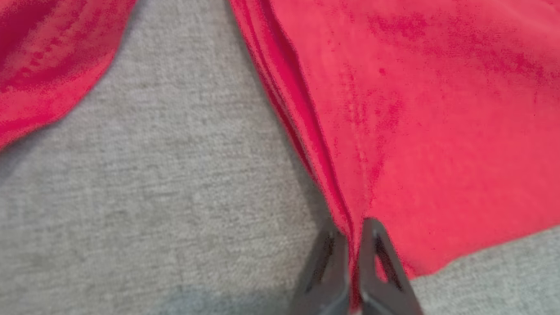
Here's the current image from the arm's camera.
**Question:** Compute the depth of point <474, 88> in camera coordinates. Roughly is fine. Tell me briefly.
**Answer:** From the lens, point <474, 88> is about 0.12 m away.

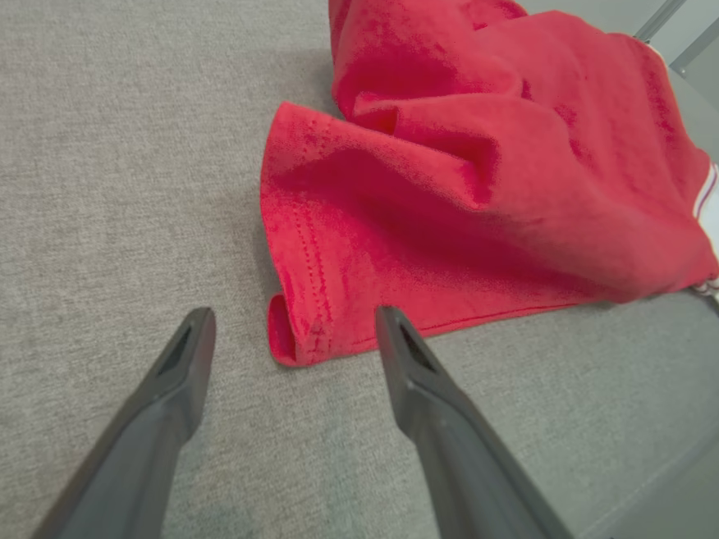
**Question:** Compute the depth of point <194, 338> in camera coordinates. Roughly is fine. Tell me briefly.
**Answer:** From the lens, point <194, 338> is about 0.09 m away.

